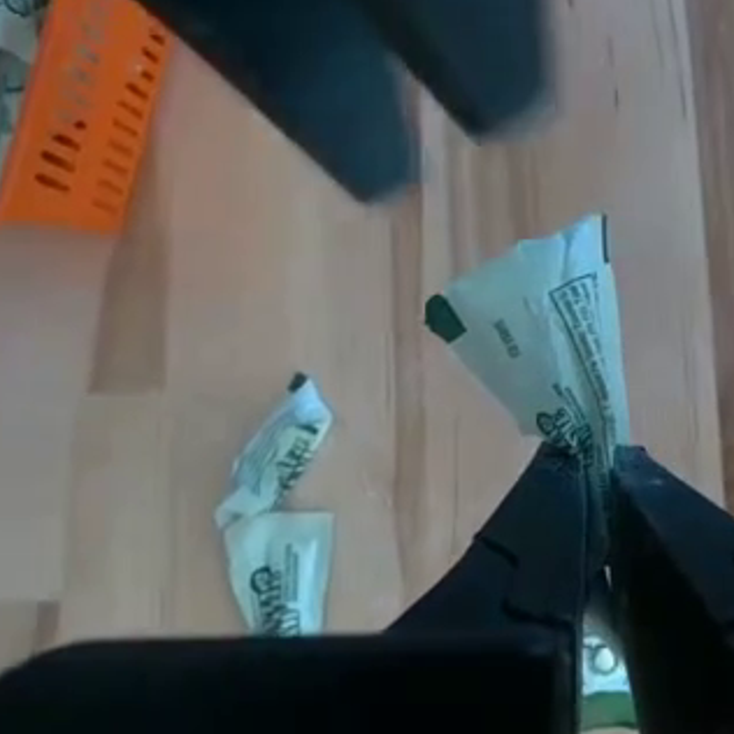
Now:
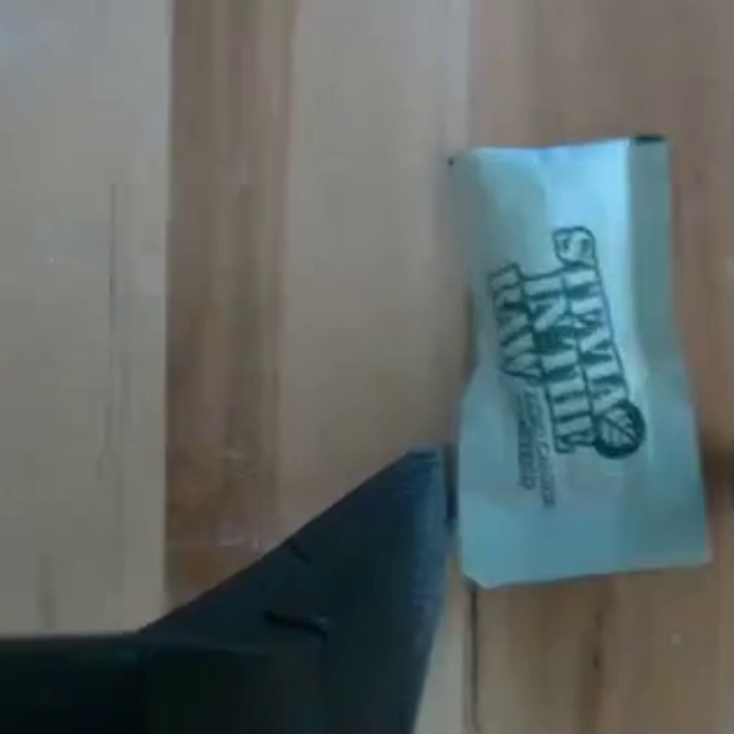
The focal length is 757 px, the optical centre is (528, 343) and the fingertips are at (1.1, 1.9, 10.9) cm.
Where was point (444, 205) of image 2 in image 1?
out of view
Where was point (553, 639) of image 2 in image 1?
out of view
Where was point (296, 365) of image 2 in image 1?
out of view
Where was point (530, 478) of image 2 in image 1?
out of view
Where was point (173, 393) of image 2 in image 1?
[722, 416]
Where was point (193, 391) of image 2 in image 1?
[733, 417]
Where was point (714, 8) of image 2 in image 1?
out of view
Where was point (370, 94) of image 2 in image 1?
out of view
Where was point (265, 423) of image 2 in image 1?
out of view
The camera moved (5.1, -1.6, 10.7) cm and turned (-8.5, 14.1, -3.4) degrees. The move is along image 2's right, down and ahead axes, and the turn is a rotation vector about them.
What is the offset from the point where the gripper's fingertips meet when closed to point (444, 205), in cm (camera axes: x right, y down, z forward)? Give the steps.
Match in image 1: out of view, so can't triangulate
Estimated depth ~ 10.7 cm
Right of the camera = (x - centre x) * depth / focal length = (444 - 528) * 10.7 / 757 = -1.2 cm
Down from the camera = (y - centre y) * depth / focal length = (205 - 343) * 10.7 / 757 = -2.0 cm
Offset = (right, down, depth) - fingertips = (-1.2, -2.0, 10.7) - (1.1, 1.9, 10.9) = (-2.3, -3.9, -0.2) cm
Would closing now pinch that exact spot? no
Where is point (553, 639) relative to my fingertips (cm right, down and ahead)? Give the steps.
Match in image 1: out of view, so can't triangulate
Estimated depth ~ 10.7 cm
Right of the camera = (x - centre x) * depth / focal length = (553 - 528) * 10.7 / 757 = 0.4 cm
Down from the camera = (y - centre y) * depth / focal length = (639 - 343) * 10.7 / 757 = 4.2 cm
Offset = (right, down, depth) - fingertips = (0.4, 4.2, 10.7) - (1.1, 1.9, 10.9) = (-0.7, 2.3, -0.2) cm
Would closing now pinch that exact spot? no
